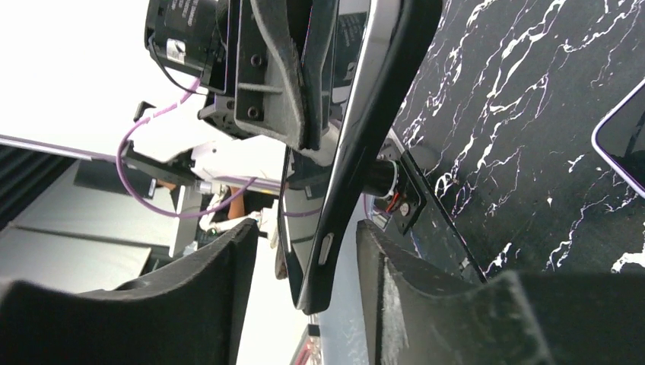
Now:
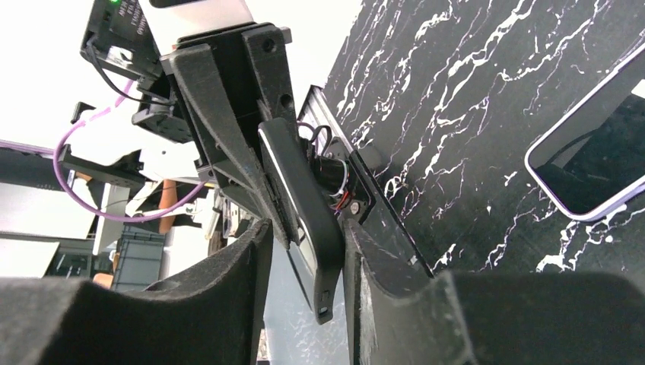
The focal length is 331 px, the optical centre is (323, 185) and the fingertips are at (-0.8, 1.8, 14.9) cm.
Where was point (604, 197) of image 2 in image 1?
out of view
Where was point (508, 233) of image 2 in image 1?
[574, 228]
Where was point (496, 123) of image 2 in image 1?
[557, 102]
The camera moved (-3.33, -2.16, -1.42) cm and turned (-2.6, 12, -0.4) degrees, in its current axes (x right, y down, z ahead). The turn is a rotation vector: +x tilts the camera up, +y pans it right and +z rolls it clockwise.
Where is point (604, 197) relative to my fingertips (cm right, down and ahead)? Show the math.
In image 1: out of view, so can't triangulate
Depth by eye ≈ 22.5 cm
Right of the camera ≈ 19.4 cm
Down from the camera ≈ 0.8 cm
Offset = (right, down, depth) - fingertips = (19.4, 0.8, 22.5) - (-0.8, 1.8, 14.9) = (20.2, -1.0, 7.6) cm
Between the fingers? no
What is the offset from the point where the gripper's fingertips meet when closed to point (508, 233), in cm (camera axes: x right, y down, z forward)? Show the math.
In image 1: (574, 228)
Lens distortion: small
With the camera's turn undone = (574, 228) rotated by (2.6, -12, 0.4) degrees = (478, 210)
Shift in x = 478 - 508 = -30 px
Pixels from centre = 478 - 323 = 155 px
Depth = (focal length · move right - pixels from centre · move ahead) / shift = (331 · (-3.33) - 155 · (-1.42)) / (-30) = (-1102.23 - (-220.1)) / (-30) = -882.13 / (-30) = 29.4 cm
Right of the camera ≈ 16.7 cm
Down from the camera ≈ 4.3 cm
Offset = (right, down, depth) - fingertips = (16.7, 4.3, 29.4) - (-0.8, 1.8, 14.9) = (17.5, 2.5, 14.5) cm
Between the fingers? no
